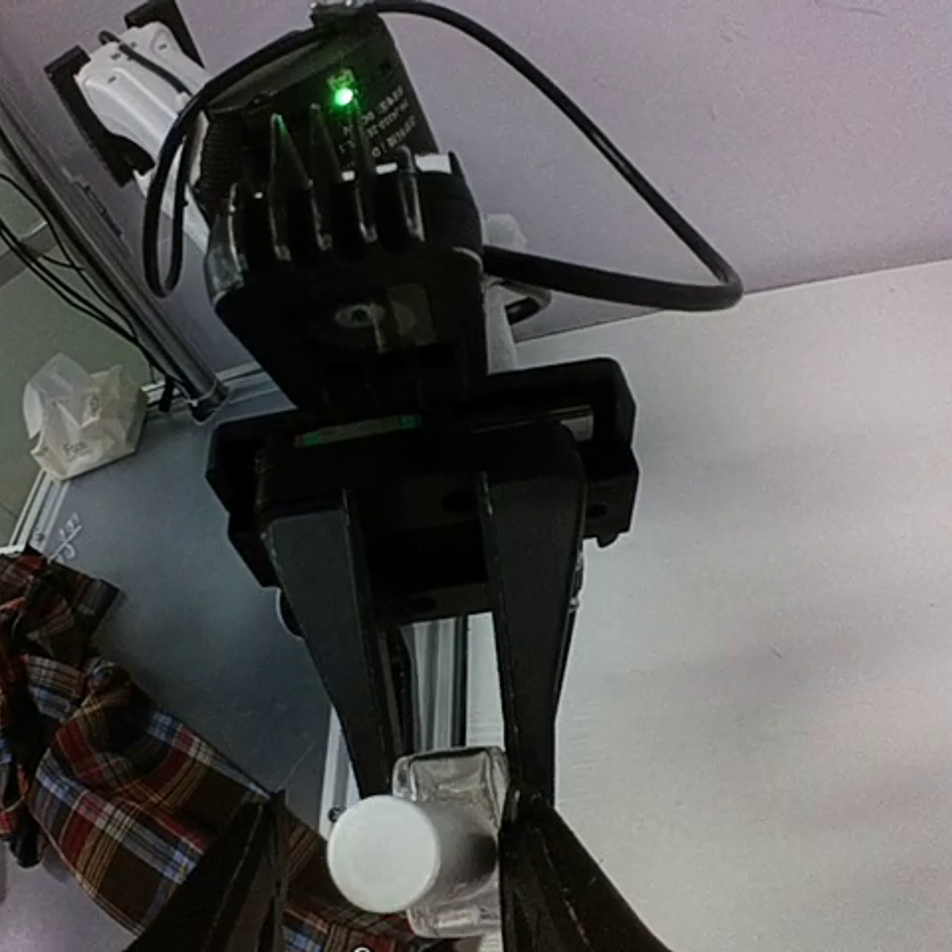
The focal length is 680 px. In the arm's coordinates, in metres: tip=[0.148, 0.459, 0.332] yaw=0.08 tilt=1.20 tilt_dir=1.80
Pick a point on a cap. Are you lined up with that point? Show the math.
Cap: pixel (381, 853)
Going straight down, the gripper lands at: (411, 819)
Gap right in the picture ~ 0.001 m
Gap up in the picture ~ -0.008 m
Picture right, in the arm's axes = (cos(yaw), sin(yaw)) = (cos(0.08), sin(0.08)) = (0.997, 0.080)
Picture up, in the arm's axes = (-sin(yaw), cos(yaw)) = (-0.080, 0.997)
Move = gap right * picture right + gap up * picture up = 0.001 * (0.997, 0.080) + (-0.008) * (-0.080, 0.997) = (0.002, -0.008) m
Goal = tip + move = (0.148, 0.459) + (0.002, -0.008) = (0.150, 0.451) m
Distance to move = sqrt(0.002**2 + (-0.008)**2) = 0.008 m
Lined up (within 0.02 m)? 0.008 < 0.02, so yes
